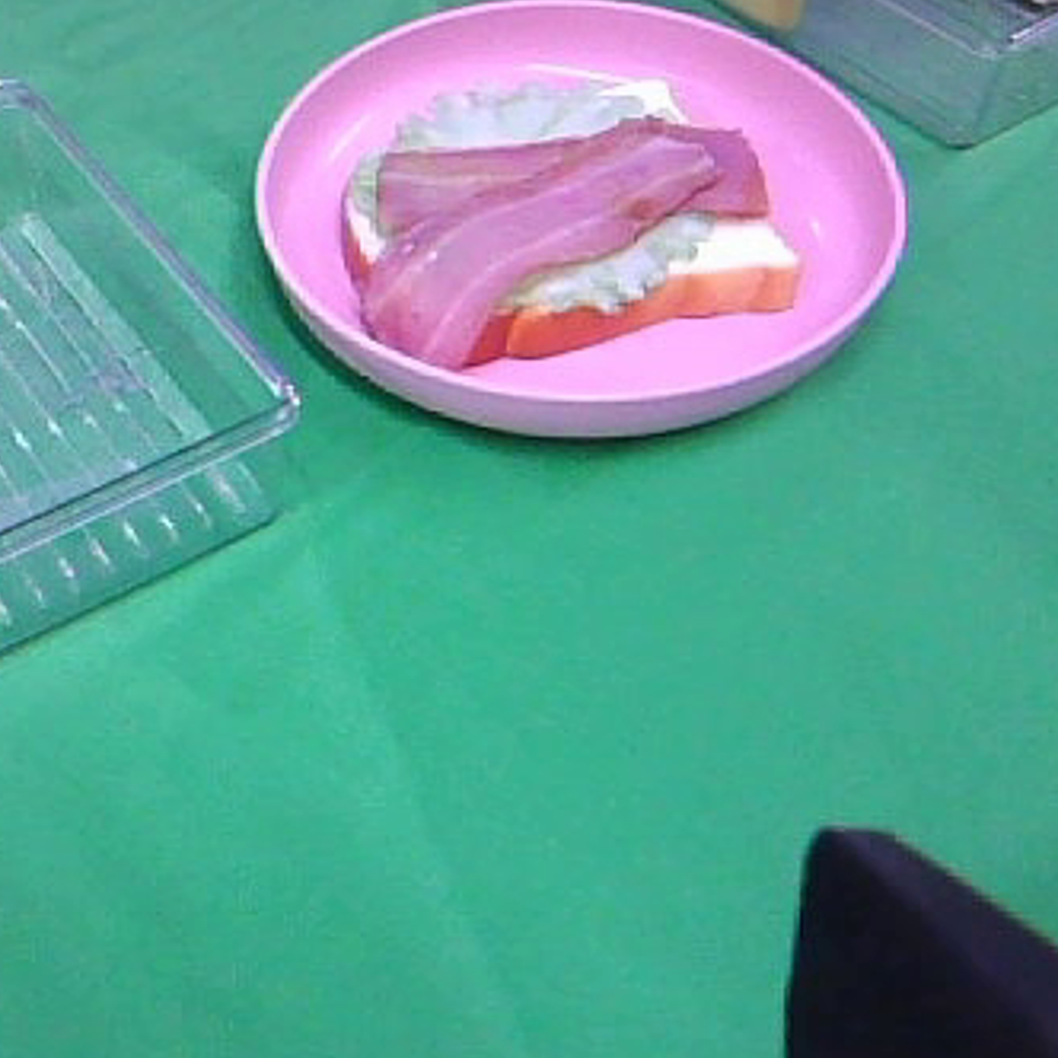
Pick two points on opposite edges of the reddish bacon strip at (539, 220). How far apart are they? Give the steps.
True span ~ 11.9 cm
Edge pixels: (379, 336), (661, 133)
Span in pixels = sqrt((661 - 379)**2 + (336 - 133)**2) = 347 px
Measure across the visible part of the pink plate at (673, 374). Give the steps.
True span ~ 20.7 cm
Edge pixels: (259, 216), (903, 216)
Span in pixels = 903 - 259 = 644 px
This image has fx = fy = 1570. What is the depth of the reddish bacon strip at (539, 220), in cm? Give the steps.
Depth = focal length * true span / span in pixels = 1570 * 11.9 / 347 = 53.8 cm
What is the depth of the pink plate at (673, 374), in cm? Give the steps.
Depth = focal length * true span / span in pixels = 1570 * 20.7 / 644 = 50.5 cm
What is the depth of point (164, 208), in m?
0.568
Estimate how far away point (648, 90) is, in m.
0.561
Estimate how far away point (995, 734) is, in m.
0.416
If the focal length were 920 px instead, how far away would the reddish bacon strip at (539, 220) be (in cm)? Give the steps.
Depth = focal length * true span / span in pixels = 920 * 11.9 / 347 = 31.6 cm
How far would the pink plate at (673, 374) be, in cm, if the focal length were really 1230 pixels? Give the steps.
Depth = focal length * true span / span in pixels = 1230 * 20.7 / 644 = 39.5 cm
